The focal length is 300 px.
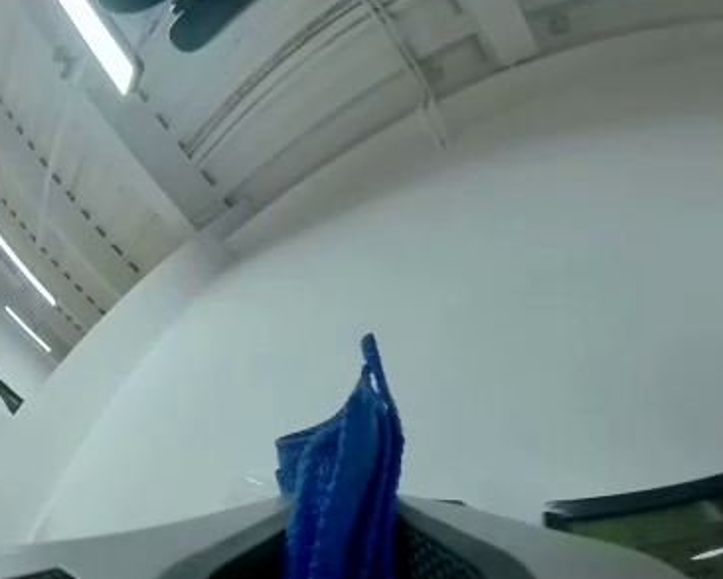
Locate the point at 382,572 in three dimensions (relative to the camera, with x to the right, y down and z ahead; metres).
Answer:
(0.006, 0.083, 0.064)

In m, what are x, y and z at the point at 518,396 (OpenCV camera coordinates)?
(0.087, 0.056, 0.145)

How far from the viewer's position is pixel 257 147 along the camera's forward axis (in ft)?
4.920

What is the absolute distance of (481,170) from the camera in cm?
49.0

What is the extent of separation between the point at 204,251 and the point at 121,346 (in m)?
0.618

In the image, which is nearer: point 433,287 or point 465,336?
point 465,336

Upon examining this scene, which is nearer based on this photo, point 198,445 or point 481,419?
point 481,419

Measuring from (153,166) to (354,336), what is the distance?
1.791 metres

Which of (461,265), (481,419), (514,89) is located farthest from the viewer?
(514,89)

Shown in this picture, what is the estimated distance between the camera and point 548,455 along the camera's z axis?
0.109m

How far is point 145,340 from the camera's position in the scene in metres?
1.094

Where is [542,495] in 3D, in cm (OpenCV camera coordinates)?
(7.9, 8.5, 9.6)

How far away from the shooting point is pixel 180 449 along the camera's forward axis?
12.07 inches

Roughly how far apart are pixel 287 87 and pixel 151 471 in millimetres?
1522

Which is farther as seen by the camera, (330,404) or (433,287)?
(433,287)

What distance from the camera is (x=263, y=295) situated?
0.604 m

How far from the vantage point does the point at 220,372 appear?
0.415 meters

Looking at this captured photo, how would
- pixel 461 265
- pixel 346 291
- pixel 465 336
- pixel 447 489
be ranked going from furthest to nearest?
pixel 346 291, pixel 461 265, pixel 465 336, pixel 447 489

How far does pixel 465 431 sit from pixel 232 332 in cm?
48.7

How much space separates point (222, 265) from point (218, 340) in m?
1.062

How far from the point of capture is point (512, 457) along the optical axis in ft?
0.388

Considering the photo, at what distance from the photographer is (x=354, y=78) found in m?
1.172

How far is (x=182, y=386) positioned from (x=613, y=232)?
0.635m
